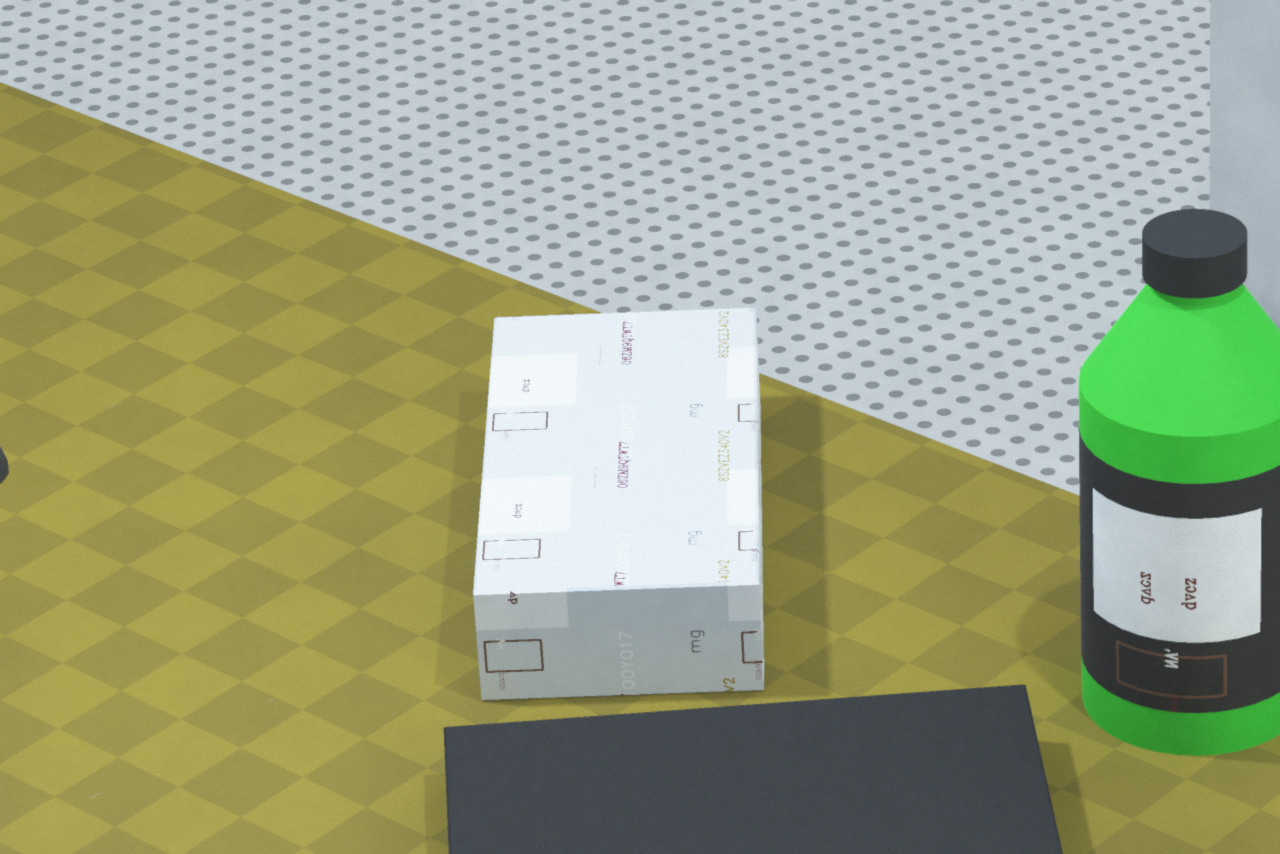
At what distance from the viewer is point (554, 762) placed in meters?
1.52

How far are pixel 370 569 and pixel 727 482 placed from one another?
0.12m

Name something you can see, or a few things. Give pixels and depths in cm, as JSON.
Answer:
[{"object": "box", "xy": [621, 507], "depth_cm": 160.1}]

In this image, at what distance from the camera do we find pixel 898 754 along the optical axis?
1510 millimetres

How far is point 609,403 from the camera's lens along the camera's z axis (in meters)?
1.66

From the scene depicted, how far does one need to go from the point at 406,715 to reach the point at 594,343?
17.0 cm

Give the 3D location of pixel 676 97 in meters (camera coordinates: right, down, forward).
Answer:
(0.026, -0.239, 3.786)

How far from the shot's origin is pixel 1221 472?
4.887 feet

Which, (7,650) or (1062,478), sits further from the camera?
(1062,478)

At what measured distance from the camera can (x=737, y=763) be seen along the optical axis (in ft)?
4.96

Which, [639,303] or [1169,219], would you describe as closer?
[1169,219]

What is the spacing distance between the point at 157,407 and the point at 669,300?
5.852 ft

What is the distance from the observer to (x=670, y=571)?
1.57m

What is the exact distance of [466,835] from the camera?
58.50 inches

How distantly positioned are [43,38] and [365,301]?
2.16 metres

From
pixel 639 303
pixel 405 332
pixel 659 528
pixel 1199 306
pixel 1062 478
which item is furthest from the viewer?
pixel 639 303

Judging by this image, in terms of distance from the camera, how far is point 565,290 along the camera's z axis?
3.54 meters

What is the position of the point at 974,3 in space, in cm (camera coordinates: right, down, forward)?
(24.9, -31.5, 389.6)
